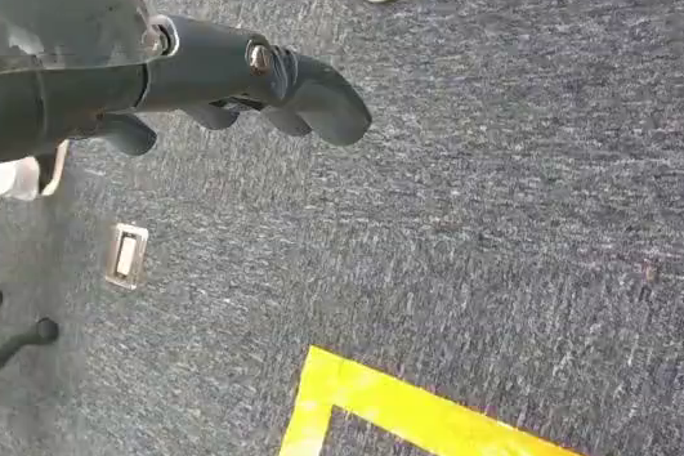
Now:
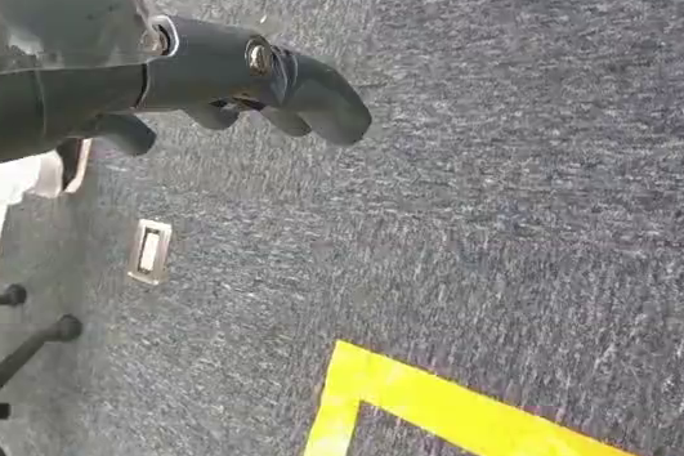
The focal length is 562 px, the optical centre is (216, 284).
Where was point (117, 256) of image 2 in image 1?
[94, 260]
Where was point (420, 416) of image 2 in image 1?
[389, 421]
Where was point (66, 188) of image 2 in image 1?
[42, 192]
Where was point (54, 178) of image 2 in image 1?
[30, 181]
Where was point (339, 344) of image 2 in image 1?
[312, 350]
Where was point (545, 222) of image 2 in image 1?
[507, 234]
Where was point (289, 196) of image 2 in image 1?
[263, 204]
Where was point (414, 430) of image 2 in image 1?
[383, 435]
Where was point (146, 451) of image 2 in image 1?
[123, 454]
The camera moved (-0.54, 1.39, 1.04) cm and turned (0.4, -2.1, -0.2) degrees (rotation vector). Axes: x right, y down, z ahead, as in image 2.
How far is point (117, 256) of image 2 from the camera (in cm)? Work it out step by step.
In image 1: (94, 260)
Lens distortion: small
Without the rotation = (94, 260) rotated by (-0.4, 2.1, 0.2) degrees = (116, 264)
Parallax in y = 264 - 256 = 8 px, too small to triangulate
Depth by eye: about 112.8 cm
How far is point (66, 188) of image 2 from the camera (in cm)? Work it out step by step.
In image 1: (42, 192)
Lens distortion: small
Without the rotation = (42, 192) rotated by (-0.4, 2.1, 0.2) degrees = (65, 196)
Parallax in y = 196 - 188 = 8 px, too small to triangulate
Depth by eye: about 132.3 cm
